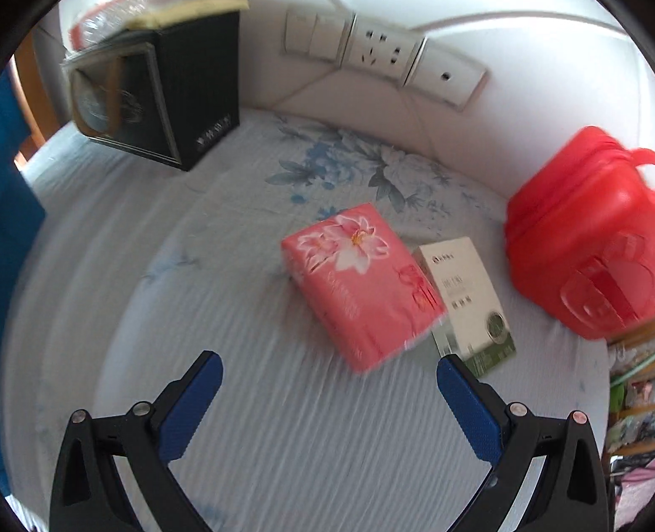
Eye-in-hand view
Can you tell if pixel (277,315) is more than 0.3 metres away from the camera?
No

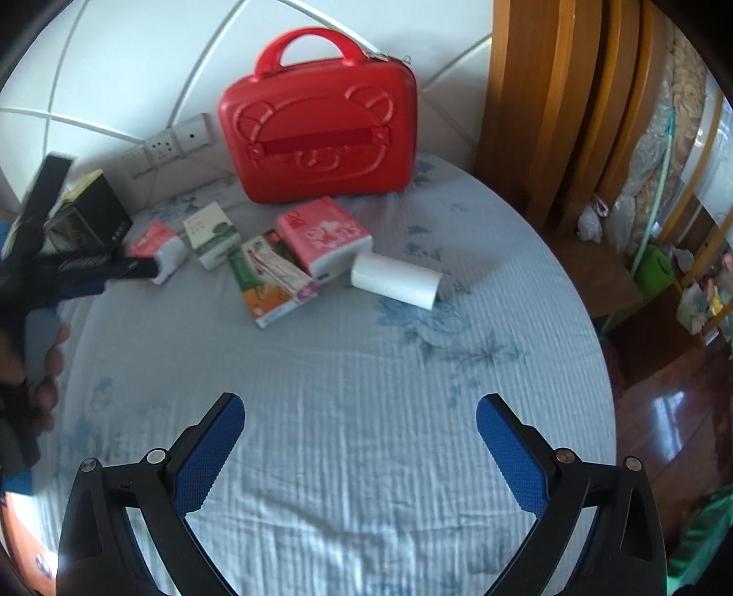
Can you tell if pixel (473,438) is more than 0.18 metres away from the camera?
Yes

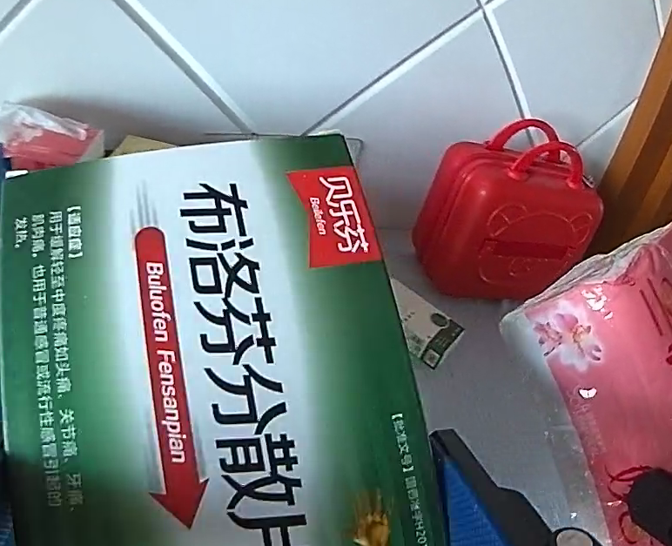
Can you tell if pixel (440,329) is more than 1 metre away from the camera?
No

